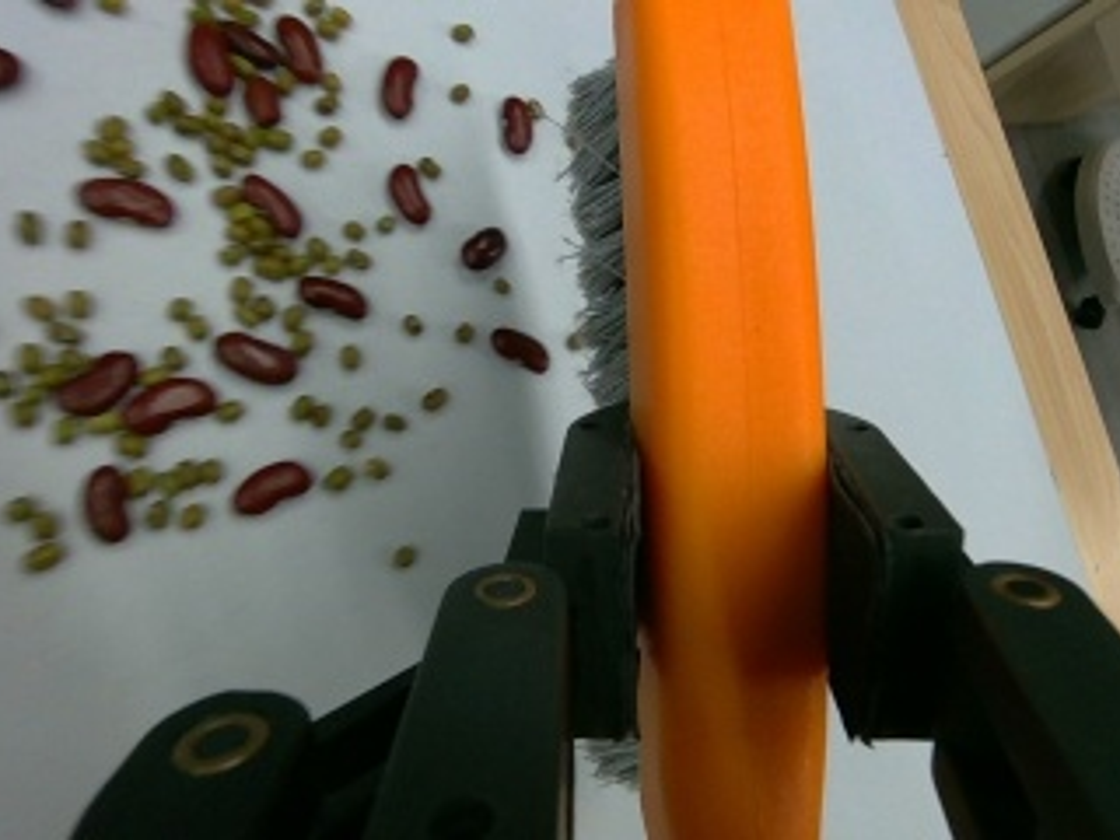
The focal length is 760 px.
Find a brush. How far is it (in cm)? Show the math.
Position in the image: (722, 264)
Opposite edges: (632, 422), (824, 415)
Size in the image = √((824 - 632)² + (422 - 415)²) = 192 px
True size ≈ 2.2 cm
Distance = focal length × true size / size in the image = 760 × 2.2 / 192 = 8.7 cm
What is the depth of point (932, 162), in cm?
30.6
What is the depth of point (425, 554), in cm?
16.8
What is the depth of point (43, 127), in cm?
14.5
